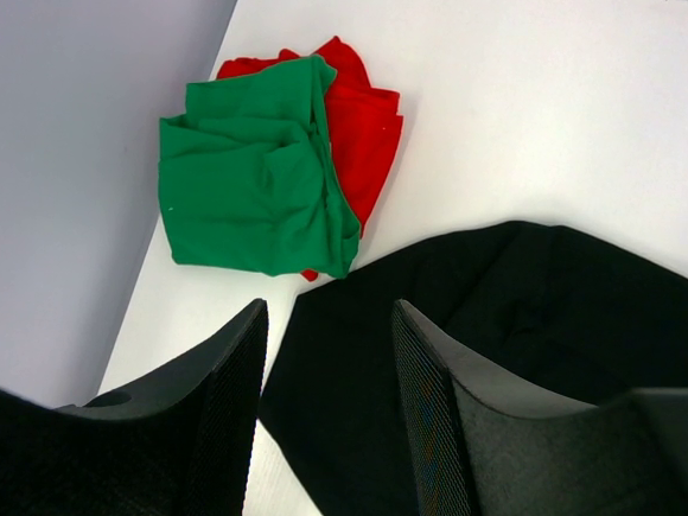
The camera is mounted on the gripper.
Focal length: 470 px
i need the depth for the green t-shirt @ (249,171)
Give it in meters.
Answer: Somewhere near 0.474 meters.
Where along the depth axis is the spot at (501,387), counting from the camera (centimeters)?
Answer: Close to 8.3 centimeters.
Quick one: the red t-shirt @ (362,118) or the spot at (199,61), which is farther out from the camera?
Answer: The spot at (199,61) is more distant.
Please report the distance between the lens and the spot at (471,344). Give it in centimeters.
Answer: 45.9 centimeters or so.
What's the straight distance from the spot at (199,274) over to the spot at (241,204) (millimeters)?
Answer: Estimated: 111 millimeters.
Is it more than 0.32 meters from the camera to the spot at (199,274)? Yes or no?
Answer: yes
